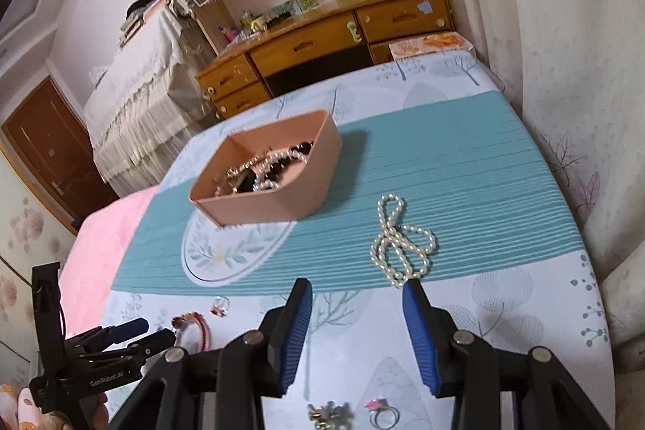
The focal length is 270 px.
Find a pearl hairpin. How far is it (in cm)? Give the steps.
Pixel: (389, 238)
Opposite edges: (373, 262), (414, 226)
Size in the image = sqrt((414 - 373)^2 + (262 - 226)^2) = 55 px
Physical size ≈ 4.4 cm
Distance from the camera = focal length * physical size / size in the image = 270 * 4.4 / 55 = 21.6 cm
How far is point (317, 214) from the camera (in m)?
0.264
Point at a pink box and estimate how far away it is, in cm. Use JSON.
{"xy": [302, 192], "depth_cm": 24.7}
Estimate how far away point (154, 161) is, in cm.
137.2
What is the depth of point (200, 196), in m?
0.305
